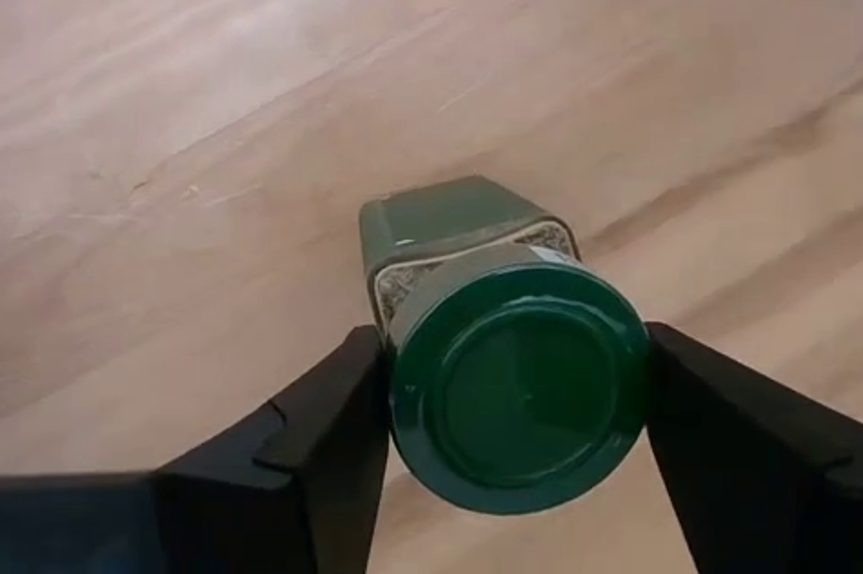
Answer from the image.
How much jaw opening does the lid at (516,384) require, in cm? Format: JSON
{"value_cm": 4.0}
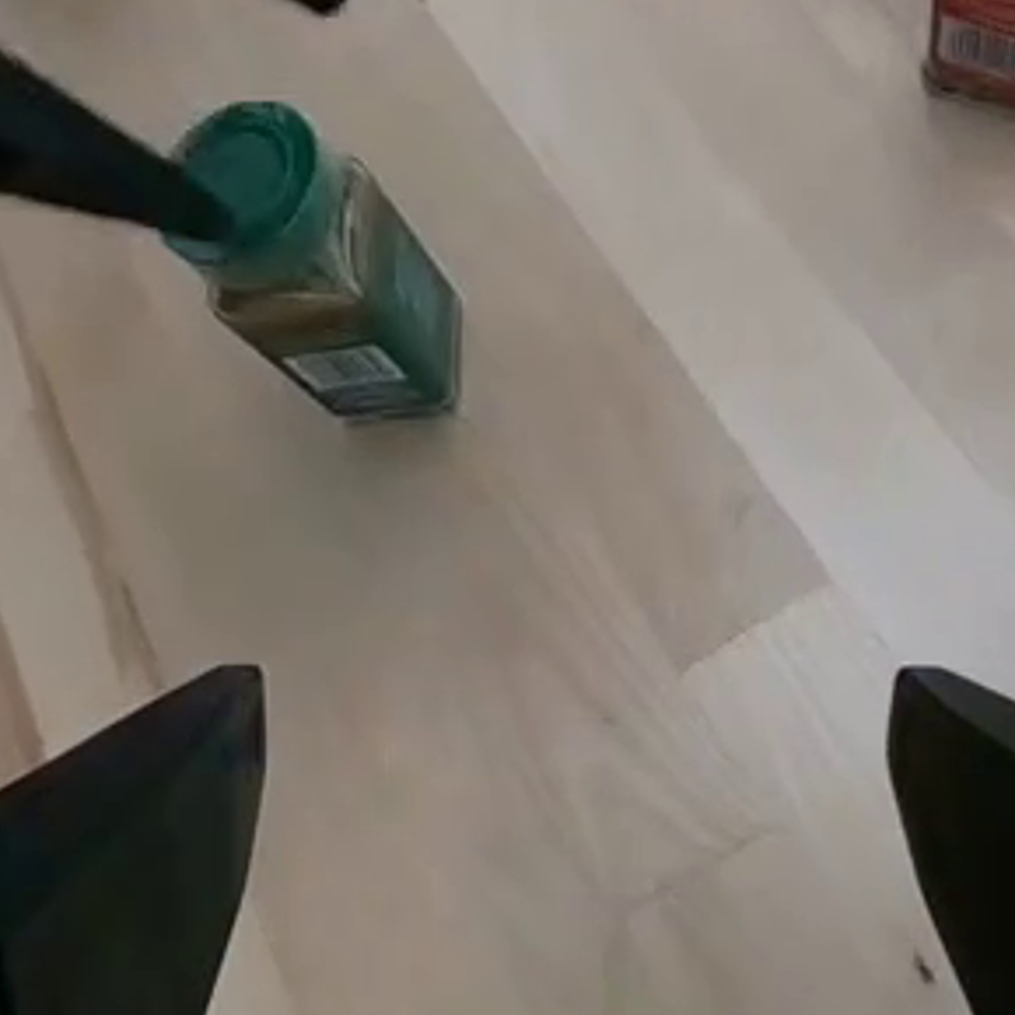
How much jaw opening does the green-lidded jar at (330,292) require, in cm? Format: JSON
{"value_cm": 5.3}
